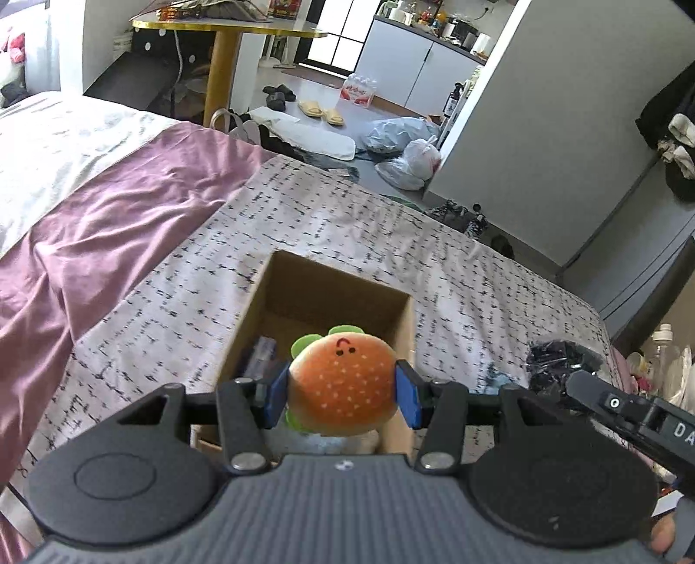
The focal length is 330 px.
Out of the patterned bedspread at (456, 277) and the burger plush at (342, 383), which one is the farther away?
=> The patterned bedspread.
Distance from camera: which is greater, the small printed packet at (260, 352) or the mauve sheet at (108, 226)?
=> The mauve sheet.
How far off is the point at (552, 162) from whoever took this picture? I need it in inches.
=> 46.2 in.
What depth would a depth sensor at the camera report for the point at (614, 207)? I need it in inches.
=> 45.8 in.
